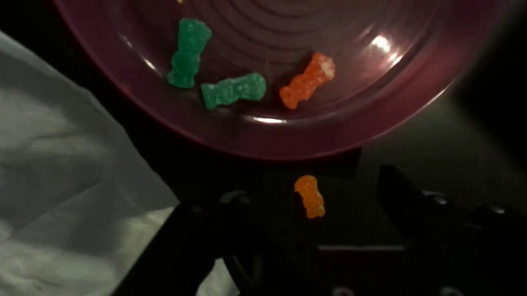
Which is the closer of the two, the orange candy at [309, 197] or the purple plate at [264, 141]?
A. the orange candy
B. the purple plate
B. the purple plate
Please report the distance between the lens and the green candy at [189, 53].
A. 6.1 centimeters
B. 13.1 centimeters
B. 13.1 centimeters
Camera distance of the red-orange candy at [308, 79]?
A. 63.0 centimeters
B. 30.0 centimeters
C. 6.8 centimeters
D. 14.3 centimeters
D. 14.3 centimeters
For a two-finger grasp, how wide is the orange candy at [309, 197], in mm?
12 millimeters
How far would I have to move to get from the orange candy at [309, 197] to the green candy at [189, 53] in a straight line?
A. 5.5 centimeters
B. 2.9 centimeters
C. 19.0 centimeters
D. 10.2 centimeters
D. 10.2 centimeters
